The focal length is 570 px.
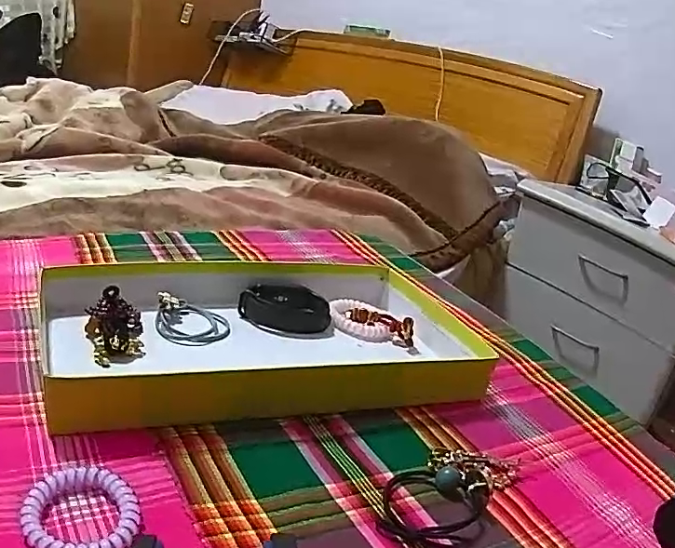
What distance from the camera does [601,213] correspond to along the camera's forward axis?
0.97m

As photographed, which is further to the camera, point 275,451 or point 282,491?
point 275,451

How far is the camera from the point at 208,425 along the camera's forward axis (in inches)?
11.26

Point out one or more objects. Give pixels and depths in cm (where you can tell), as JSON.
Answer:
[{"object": "lilac coil hair tie", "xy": [79, 515]}, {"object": "black band", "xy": [284, 309]}, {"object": "dark ornate hair clip", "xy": [114, 329], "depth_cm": 34.1}]

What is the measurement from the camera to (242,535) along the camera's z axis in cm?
21.9

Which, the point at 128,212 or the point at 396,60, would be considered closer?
the point at 128,212

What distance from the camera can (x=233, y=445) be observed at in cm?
27.6

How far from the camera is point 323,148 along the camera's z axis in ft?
3.93

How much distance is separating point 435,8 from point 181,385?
1.72 meters

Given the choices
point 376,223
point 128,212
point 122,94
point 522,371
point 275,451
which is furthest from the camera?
point 122,94

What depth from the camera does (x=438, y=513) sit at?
0.26 m

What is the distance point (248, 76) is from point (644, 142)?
4.883 feet

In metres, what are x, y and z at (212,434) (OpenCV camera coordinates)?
(-0.063, 0.082, 0.279)

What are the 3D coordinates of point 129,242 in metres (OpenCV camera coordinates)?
(-0.194, -0.034, 0.518)

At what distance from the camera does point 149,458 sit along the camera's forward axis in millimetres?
250

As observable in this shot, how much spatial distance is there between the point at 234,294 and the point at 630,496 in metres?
0.32

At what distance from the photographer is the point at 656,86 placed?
124.2cm

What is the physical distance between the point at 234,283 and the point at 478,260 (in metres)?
0.73
